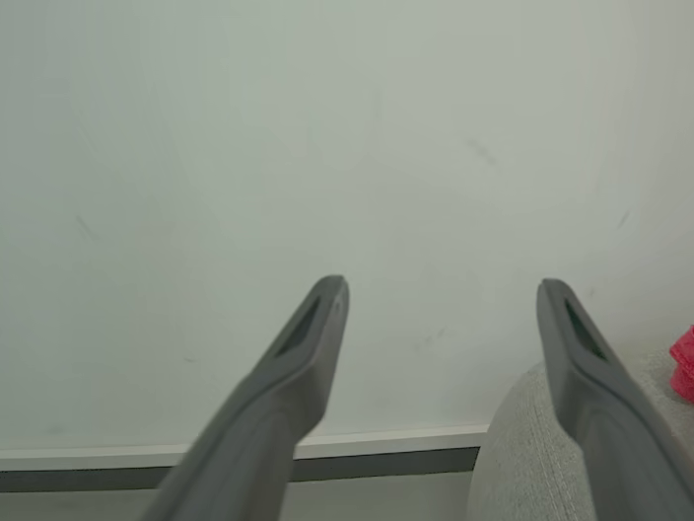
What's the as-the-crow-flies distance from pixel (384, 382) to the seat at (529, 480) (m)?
0.373 metres

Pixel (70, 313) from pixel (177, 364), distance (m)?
0.132 metres

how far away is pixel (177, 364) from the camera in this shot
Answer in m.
0.637 metres

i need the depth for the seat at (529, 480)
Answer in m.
0.245 metres

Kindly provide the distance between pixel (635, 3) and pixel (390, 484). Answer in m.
0.637 metres

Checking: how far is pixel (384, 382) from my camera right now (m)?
0.613 metres

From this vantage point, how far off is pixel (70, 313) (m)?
0.626 metres

